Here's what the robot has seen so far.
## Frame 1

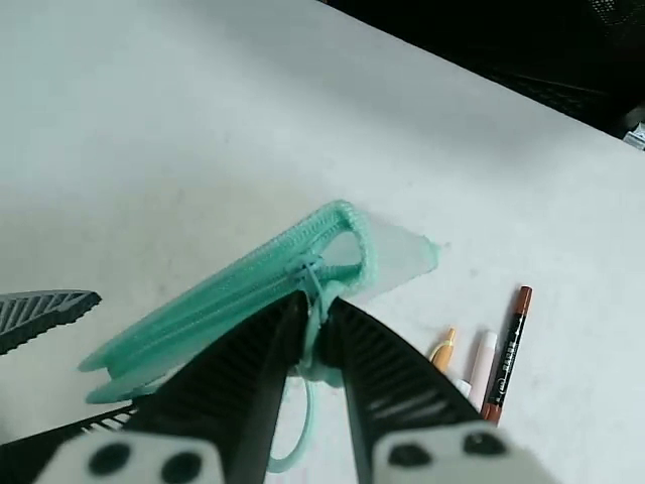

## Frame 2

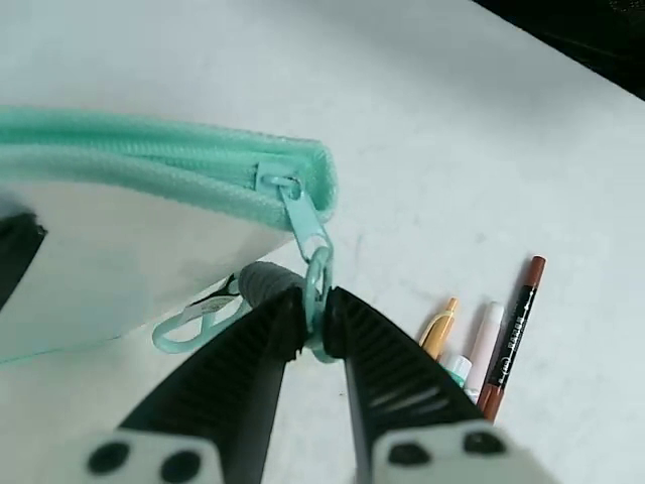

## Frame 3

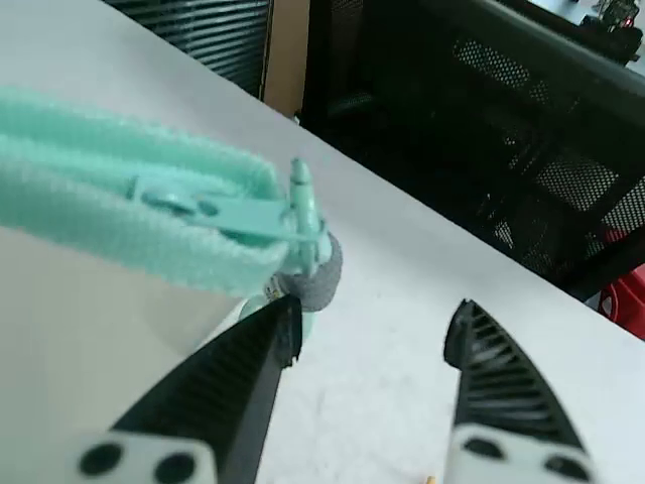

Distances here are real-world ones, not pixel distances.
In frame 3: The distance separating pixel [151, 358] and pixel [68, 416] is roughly 0.050 meters.
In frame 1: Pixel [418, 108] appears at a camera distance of 0.428 meters.
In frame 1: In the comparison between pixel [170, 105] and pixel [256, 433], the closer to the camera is pixel [256, 433].
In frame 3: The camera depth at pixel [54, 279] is 0.276 meters.
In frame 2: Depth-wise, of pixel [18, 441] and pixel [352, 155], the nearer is pixel [18, 441].
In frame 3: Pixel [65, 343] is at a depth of 0.253 meters.
